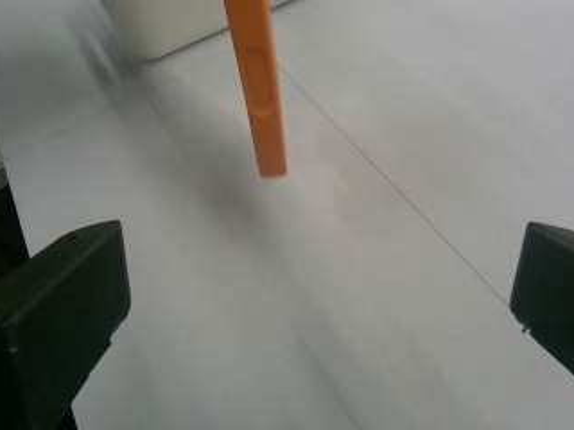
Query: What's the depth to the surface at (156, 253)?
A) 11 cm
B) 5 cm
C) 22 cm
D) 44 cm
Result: C
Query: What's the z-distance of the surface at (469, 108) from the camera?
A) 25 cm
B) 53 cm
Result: A
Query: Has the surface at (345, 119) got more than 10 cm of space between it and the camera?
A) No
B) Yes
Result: B
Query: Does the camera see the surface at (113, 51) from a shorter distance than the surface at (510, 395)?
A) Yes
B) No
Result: B
